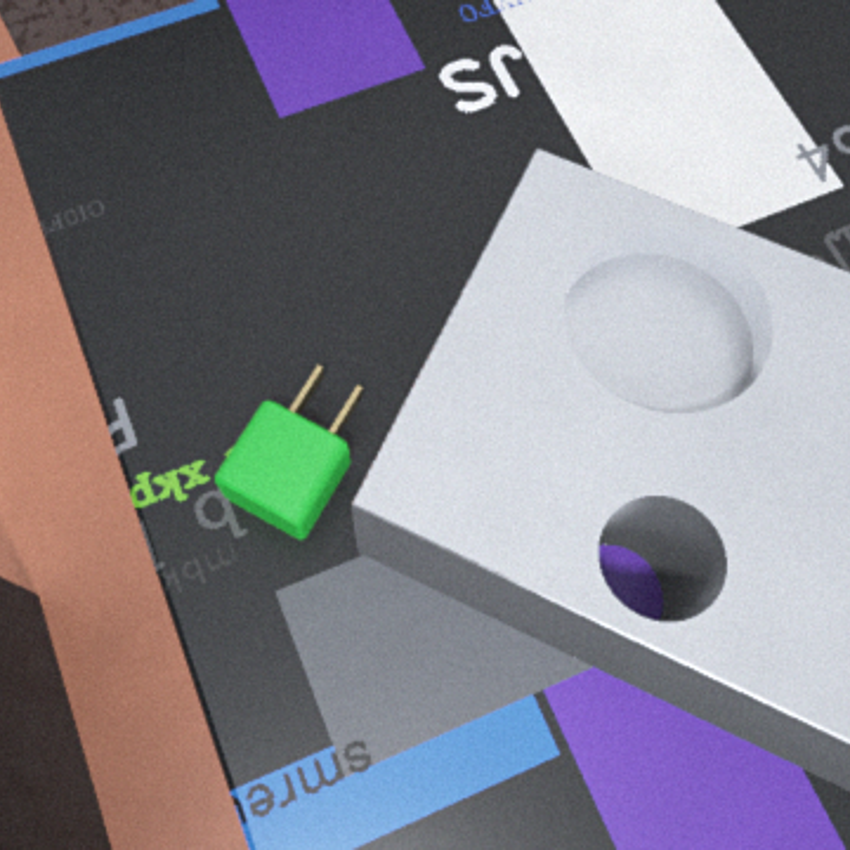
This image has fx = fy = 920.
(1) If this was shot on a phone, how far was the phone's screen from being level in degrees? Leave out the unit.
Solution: 20
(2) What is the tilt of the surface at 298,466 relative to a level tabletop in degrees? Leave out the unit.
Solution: 0
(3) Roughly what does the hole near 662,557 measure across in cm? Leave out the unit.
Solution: 2.8
